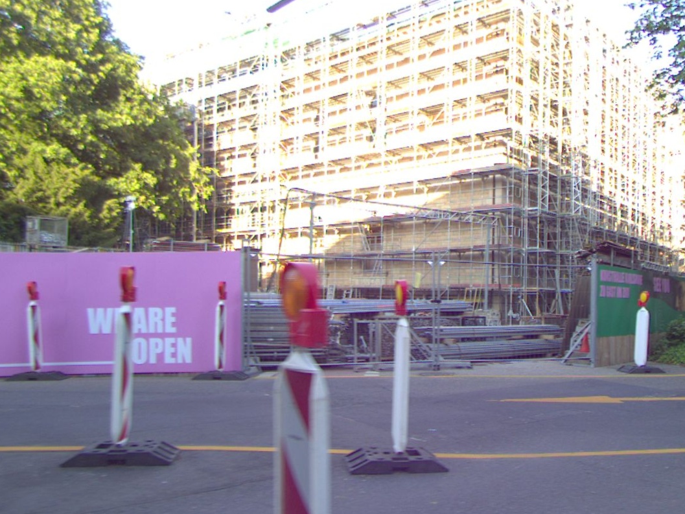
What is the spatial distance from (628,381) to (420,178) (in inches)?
1132

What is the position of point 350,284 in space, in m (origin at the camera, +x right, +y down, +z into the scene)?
(0.56, 1.67, 40.30)

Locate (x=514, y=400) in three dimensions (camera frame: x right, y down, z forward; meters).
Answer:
(2.25, 1.80, 8.06)

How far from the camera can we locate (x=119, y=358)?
17.4ft

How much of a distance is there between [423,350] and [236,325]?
3.61 m

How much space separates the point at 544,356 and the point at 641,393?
4.88 meters

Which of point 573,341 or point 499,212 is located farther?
point 499,212

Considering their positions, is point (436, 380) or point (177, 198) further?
point (177, 198)

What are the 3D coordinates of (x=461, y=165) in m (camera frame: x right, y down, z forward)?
(6.51, -4.77, 34.59)

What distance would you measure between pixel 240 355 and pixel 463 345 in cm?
486

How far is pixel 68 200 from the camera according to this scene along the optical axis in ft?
113

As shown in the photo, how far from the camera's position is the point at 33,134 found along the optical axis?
3569 cm

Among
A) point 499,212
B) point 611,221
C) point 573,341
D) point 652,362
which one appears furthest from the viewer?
point 611,221

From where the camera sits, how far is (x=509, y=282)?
3220cm

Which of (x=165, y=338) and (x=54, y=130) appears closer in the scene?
(x=165, y=338)

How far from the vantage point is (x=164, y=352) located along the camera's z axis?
1101 centimetres

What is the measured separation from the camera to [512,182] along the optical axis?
36243mm

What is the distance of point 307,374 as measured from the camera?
10.3 meters

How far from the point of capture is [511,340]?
14366 millimetres

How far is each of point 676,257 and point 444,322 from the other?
48.6 metres

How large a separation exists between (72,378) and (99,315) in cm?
130

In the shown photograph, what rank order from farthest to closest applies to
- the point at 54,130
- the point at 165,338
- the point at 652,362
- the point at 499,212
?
the point at 54,130, the point at 499,212, the point at 652,362, the point at 165,338

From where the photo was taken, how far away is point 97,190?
37.2m
